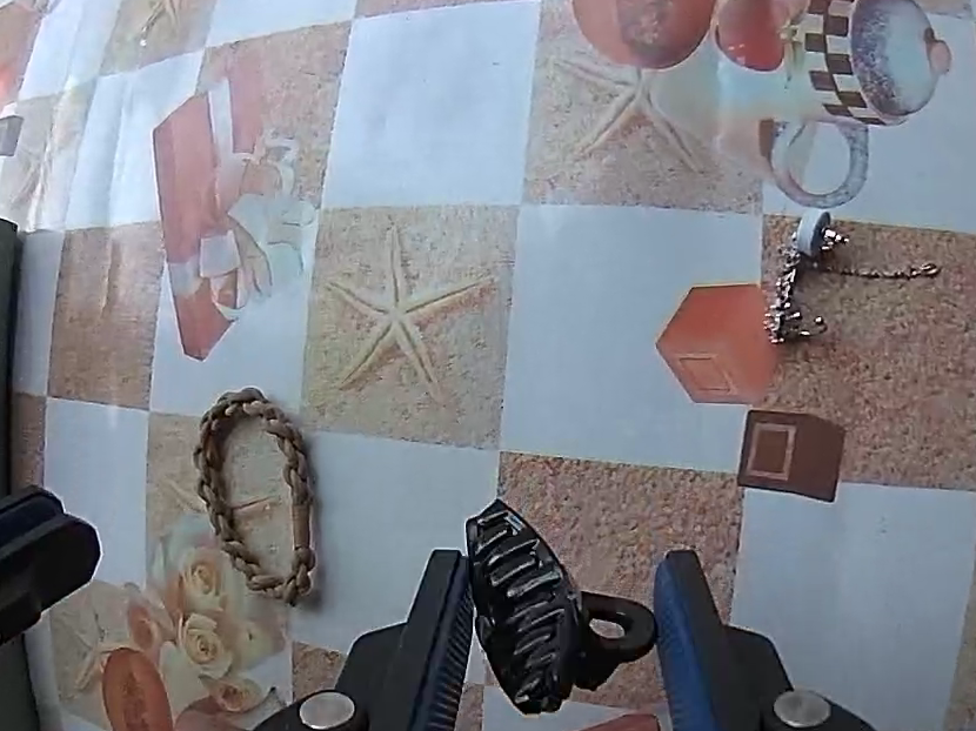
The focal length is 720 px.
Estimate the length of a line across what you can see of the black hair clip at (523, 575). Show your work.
Actual size ≈ 3.7 cm
Edge pixels: (479, 513), (600, 684)
Size in pixels = sqrt((600 - 479)^2 + (684 - 513)^2) = 209 px
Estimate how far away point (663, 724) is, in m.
0.183
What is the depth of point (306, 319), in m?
0.211
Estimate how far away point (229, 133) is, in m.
0.220
